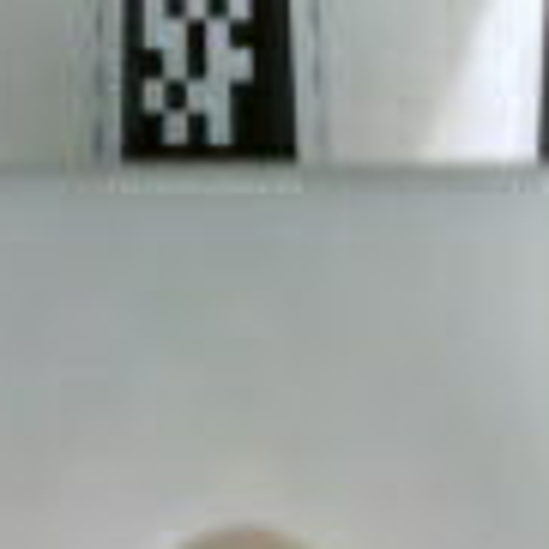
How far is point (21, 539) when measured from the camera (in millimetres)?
66

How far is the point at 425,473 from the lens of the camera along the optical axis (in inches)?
2.78

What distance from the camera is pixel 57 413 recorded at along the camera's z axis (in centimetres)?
6.5

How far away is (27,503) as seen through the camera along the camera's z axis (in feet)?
0.215

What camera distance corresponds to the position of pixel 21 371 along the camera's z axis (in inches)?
2.53

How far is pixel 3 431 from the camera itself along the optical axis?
0.065 m

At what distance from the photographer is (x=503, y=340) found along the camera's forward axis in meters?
0.070
